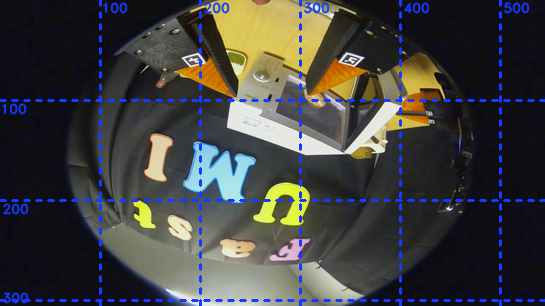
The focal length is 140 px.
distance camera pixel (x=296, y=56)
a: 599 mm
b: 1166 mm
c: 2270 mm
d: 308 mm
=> d
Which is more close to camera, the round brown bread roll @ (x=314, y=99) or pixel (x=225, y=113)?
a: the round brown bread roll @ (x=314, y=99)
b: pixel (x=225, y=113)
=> a
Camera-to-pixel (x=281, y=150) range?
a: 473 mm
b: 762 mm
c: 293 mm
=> b
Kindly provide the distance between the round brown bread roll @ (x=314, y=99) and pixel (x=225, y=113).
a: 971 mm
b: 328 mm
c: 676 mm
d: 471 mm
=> d
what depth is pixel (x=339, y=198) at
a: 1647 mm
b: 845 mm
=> b
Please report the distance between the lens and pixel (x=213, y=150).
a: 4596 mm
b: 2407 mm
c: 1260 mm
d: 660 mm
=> d
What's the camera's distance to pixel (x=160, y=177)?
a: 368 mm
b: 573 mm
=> b
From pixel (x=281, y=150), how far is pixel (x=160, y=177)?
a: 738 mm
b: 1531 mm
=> a
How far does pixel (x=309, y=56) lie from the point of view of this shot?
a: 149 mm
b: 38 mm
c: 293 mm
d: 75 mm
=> c
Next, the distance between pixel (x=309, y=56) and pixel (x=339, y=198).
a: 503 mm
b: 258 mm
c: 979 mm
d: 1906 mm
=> c
